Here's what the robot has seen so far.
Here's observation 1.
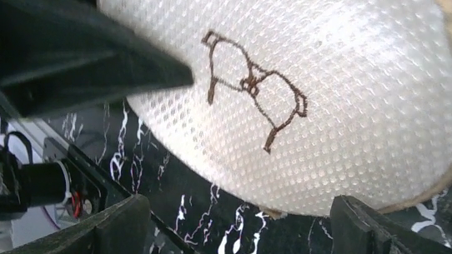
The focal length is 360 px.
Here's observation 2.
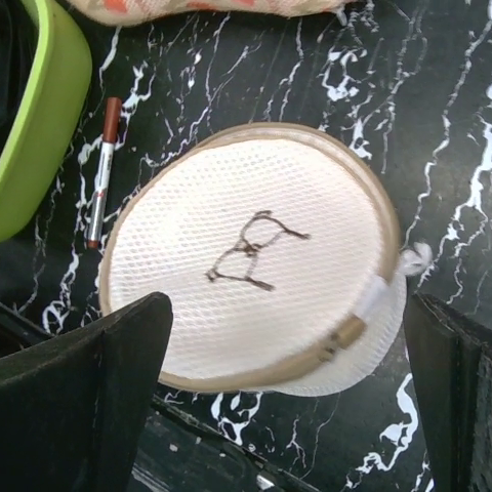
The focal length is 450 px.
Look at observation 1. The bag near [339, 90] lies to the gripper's right.
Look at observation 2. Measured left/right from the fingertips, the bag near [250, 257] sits 2.3 cm to the left.
